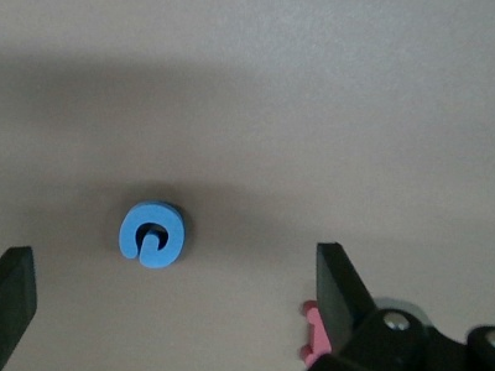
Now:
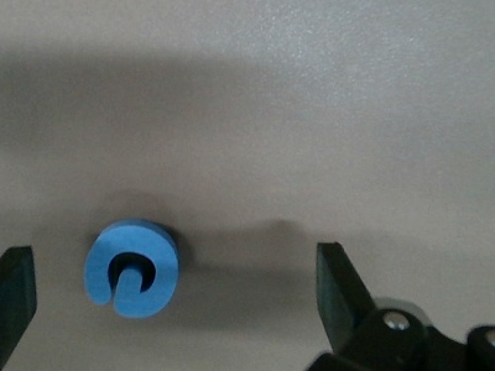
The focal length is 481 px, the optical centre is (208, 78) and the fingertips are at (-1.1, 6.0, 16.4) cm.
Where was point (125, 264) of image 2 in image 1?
[147, 230]
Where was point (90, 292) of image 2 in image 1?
[123, 249]
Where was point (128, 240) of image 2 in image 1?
[149, 213]
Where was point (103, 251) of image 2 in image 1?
[132, 221]
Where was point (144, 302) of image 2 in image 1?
[160, 257]
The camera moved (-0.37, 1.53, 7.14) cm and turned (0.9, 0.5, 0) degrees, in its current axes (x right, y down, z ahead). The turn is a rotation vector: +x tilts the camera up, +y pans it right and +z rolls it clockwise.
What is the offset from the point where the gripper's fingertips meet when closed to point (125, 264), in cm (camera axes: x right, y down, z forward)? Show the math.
In image 1: (147, 230)
Lens distortion: small
With the camera's turn undone = (147, 230) rotated by (-0.9, -0.5, 0) degrees = (142, 239)
Shift in y = 239 - 264 = -25 px
Pixels from centre = 239 - 78 = 161 px
Depth = (focal length · move down - pixels from centre · move ahead) / shift = (481 · 1.53 - 161 · 7.14) / (-25) = (735.93 - 1149.54) / (-25) = -413.61 / (-25) = 16.5 cm
Right of the camera = (x - centre x) · depth / focal length = (125 - 208) · 16.5 / 481 = -2.8 cm
Down from the camera = (y - centre y) · depth / focal length = (264 - 78) · 16.5 / 481 = 6.4 cm
From the fingertips = (right, down, depth) - fingertips = (-2.8, 6.4, 16.5) - (-1.1, 6.0, 16.4) = (-1.7, 0.4, 0.1) cm
If I closed now, would that point be between the fingertips? yes
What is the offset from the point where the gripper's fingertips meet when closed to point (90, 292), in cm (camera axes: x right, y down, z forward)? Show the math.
In image 1: (123, 249)
Lens distortion: small
With the camera's turn undone = (123, 249) rotated by (-0.9, -0.5, 0) degrees = (118, 258)
Shift in y = 258 - 292 = -34 px
Pixels from centre = 258 - 78 = 180 px
Depth = (focal length · move down - pixels from centre · move ahead) / shift = (481 · 1.53 - 180 · 7.14) / (-34) = (735.93 - 1285.2) / (-34) = -549.27 / (-34) = 16.2 cm
Right of the camera = (x - centre x) · depth / focal length = (90 - 208) · 16.2 / 481 = -4.0 cm
Down from the camera = (y - centre y) · depth / focal length = (292 - 78) · 16.2 / 481 = 7.2 cm
From the fingertips = (right, down, depth) - fingertips = (-4.0, 7.2, 16.2) - (-1.1, 6.0, 16.4) = (-2.9, 1.2, -0.2) cm
If I closed now, would that point be between the fingertips? maybe
